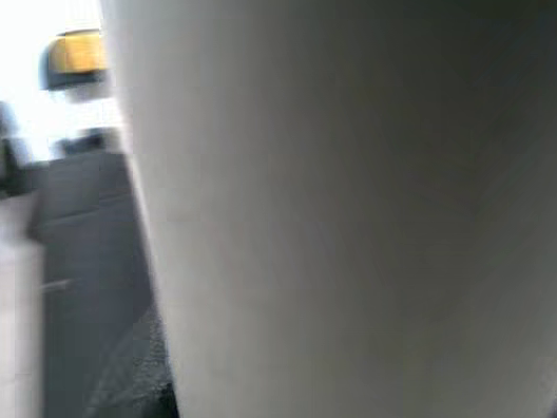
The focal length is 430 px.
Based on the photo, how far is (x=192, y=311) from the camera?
0.06 meters

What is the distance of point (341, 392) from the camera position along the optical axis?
61 mm

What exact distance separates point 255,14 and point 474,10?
19 mm

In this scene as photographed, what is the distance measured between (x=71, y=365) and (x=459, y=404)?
0.18 meters

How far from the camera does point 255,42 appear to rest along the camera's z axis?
4.0cm

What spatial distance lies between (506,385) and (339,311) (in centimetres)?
3.0

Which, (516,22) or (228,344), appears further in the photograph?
(228,344)

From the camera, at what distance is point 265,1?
3.8 centimetres

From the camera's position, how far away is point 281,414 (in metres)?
0.07

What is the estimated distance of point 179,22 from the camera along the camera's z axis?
0.139 feet

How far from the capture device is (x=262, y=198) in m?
0.05

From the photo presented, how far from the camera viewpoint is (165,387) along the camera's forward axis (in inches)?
2.68

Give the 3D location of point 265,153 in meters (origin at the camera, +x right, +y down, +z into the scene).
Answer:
(-0.001, -0.006, 0.044)

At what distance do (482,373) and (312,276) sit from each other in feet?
0.10

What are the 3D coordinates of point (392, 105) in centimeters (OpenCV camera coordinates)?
(1.1, -1.0, 4.0)

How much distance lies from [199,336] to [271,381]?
0.01 metres

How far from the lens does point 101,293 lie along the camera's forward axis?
0.23m

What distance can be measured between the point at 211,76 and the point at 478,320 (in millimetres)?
43

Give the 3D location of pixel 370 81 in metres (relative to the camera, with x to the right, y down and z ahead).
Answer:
(0.008, -0.012, 0.039)

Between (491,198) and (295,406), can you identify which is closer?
(491,198)

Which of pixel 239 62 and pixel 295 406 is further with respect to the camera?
pixel 295 406
